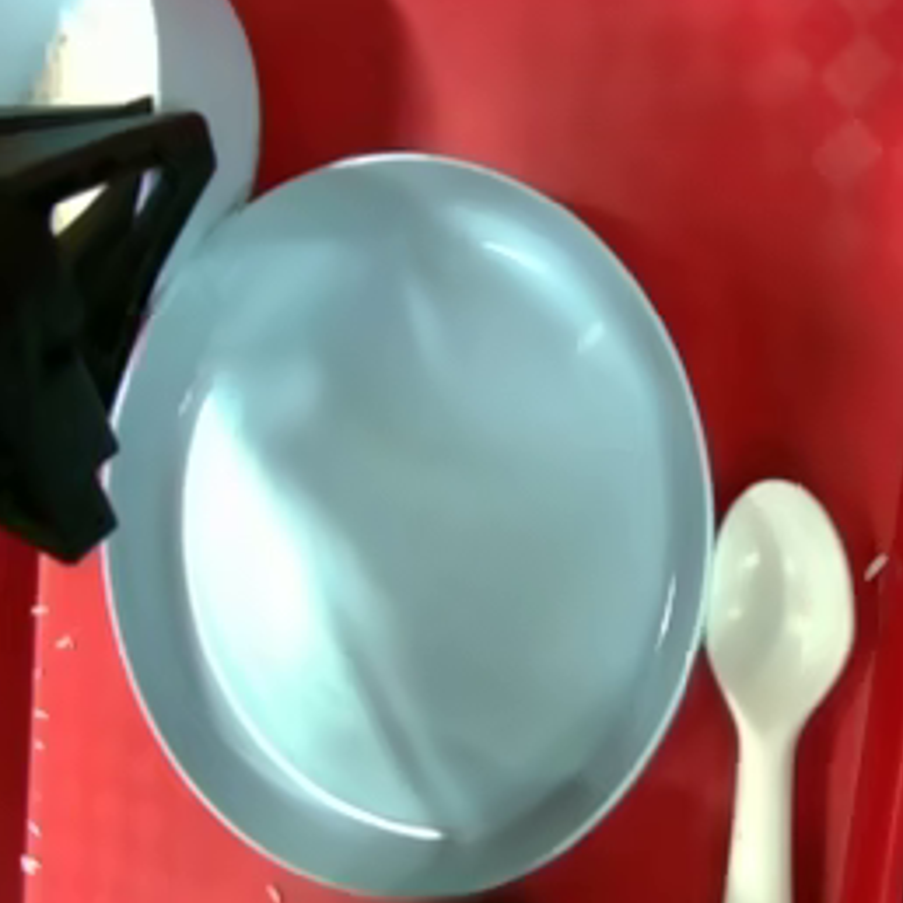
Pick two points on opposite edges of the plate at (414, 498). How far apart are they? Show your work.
Actual size ≈ 18.4 cm
Edge pixels: (361, 892), (452, 163)
Size in the image = √((452 − 361)² + (892 − 163)²) = 735 px
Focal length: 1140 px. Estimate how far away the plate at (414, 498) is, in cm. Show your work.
Depth = focal length × actual size / size in the image = 1140 × 18.4 / 735 = 28.5 cm
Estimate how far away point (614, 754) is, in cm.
26.4
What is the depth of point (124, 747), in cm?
35.8
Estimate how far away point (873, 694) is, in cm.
24.7
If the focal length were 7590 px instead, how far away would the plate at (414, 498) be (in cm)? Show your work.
Depth = focal length × actual size / size in the image = 7590 × 18.4 / 735 = 190.0 cm
